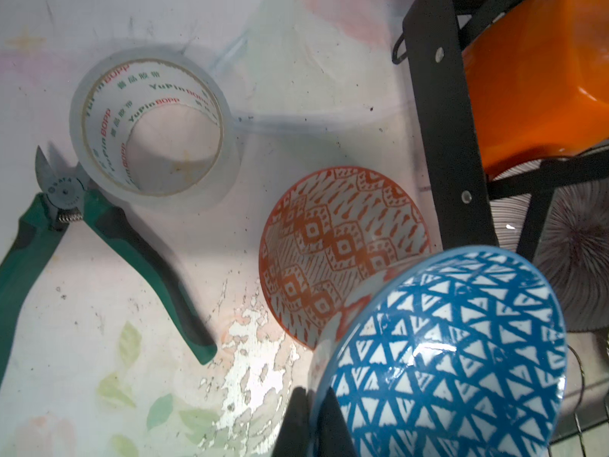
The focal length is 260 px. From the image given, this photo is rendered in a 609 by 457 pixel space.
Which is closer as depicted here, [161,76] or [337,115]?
[161,76]

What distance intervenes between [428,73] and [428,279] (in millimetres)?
159

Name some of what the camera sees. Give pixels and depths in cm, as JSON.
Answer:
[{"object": "orange-patterned bowl", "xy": [335, 253], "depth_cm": 21.4}]

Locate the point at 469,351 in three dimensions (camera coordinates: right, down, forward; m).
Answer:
(0.088, 0.061, 0.129)

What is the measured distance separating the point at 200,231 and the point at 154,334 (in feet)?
0.266

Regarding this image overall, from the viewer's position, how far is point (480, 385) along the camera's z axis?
0.406 ft

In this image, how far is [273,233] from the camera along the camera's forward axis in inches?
6.61

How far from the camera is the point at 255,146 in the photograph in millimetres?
221

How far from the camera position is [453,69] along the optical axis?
0.584ft

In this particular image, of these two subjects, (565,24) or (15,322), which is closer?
(565,24)

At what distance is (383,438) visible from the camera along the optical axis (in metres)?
0.122

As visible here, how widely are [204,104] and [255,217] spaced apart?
8.6 cm

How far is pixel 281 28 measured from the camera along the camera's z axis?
9.22 inches

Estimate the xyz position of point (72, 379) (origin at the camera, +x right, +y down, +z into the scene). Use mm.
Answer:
(-171, 104, 185)

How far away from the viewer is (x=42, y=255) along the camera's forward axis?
18.2cm

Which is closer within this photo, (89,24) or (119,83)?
(119,83)

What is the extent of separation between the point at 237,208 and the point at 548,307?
0.197 m

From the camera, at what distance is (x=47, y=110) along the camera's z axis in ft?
0.659
